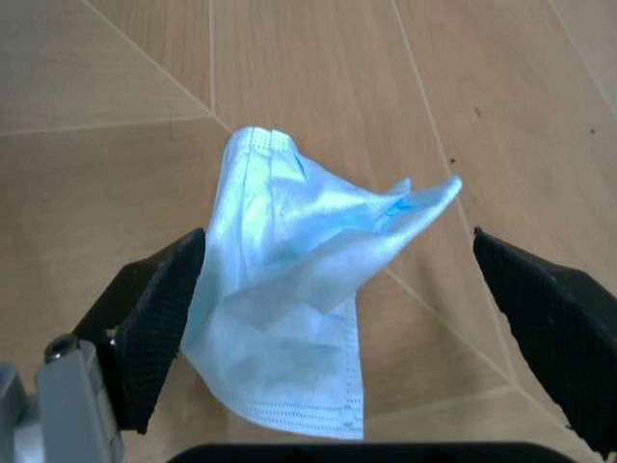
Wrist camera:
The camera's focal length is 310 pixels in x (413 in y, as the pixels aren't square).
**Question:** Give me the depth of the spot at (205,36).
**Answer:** I'd say 22.5 cm.

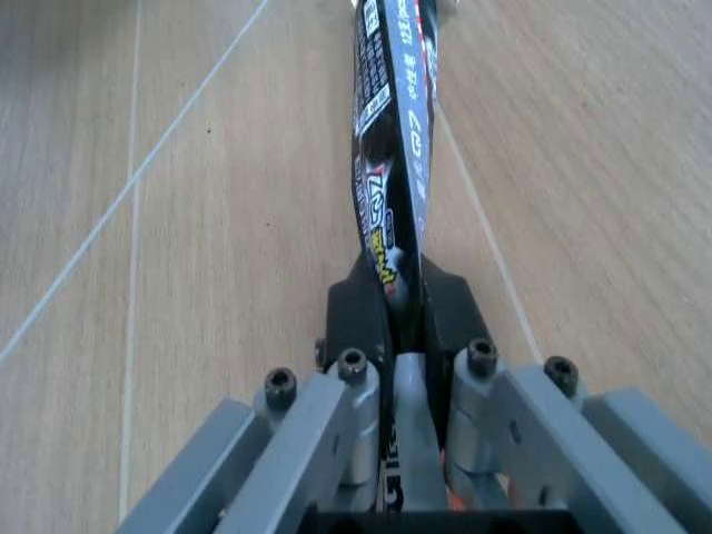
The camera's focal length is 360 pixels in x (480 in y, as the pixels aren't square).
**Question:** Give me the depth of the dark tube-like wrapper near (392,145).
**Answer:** I'd say 12.0 cm.

